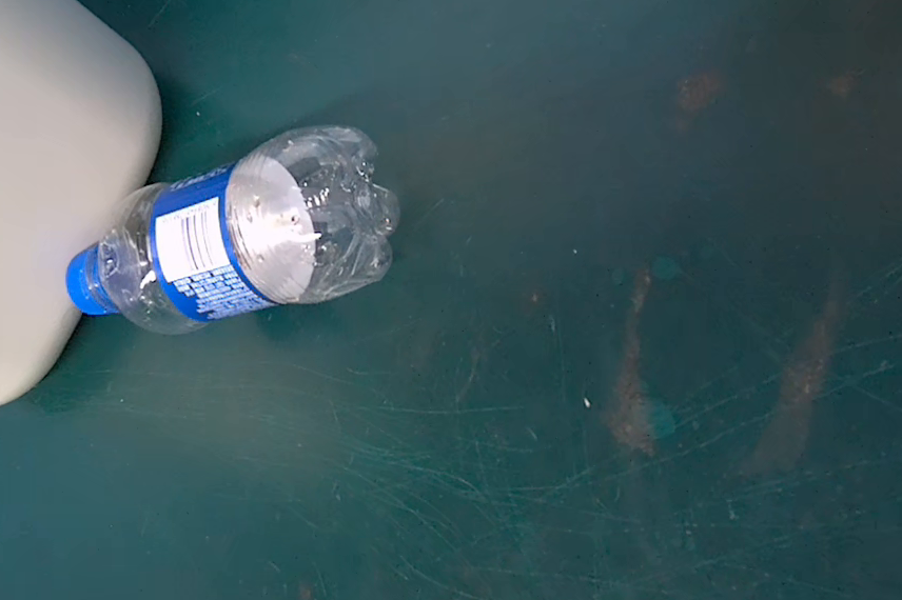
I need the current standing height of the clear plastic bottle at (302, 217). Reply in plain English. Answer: As it sits, the clear plastic bottle at (302, 217) is 59 millimetres tall.
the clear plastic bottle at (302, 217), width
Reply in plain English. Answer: Side to side, the width of the clear plastic bottle at (302, 217) is about 52 millimetres.
